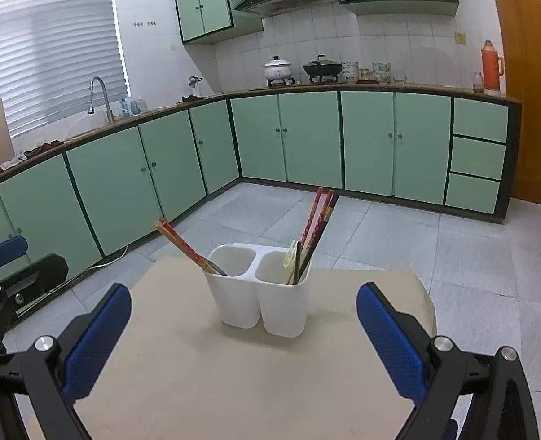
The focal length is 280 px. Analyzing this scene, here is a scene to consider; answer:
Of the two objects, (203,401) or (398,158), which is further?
(398,158)

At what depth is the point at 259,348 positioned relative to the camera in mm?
387

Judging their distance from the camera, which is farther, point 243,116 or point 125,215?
point 243,116

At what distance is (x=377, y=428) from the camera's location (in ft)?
0.81

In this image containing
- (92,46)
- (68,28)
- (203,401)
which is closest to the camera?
(203,401)

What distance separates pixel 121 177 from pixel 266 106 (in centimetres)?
113.7

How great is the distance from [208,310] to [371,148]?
1532 mm

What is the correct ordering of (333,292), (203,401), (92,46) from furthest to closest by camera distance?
(92,46) > (333,292) > (203,401)

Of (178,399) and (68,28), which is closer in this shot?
(178,399)

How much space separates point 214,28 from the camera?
187.3 centimetres

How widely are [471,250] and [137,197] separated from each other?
1.97 meters

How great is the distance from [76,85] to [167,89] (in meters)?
0.85

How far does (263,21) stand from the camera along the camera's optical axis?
6.680 feet

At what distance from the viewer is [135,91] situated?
6.176 ft

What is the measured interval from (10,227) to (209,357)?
4.366 ft

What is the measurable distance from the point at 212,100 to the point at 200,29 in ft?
2.48

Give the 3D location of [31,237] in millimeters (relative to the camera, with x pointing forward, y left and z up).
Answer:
(1034, 1234, -106)

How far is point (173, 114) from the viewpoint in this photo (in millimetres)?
1658

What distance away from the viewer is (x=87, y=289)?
1.27 m

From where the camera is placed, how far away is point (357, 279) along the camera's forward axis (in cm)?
49.5

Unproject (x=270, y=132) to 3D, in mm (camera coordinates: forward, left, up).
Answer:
(2012, -3, 655)

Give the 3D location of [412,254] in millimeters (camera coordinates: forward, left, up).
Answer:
(1280, -733, -178)

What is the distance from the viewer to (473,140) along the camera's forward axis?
4.022 ft
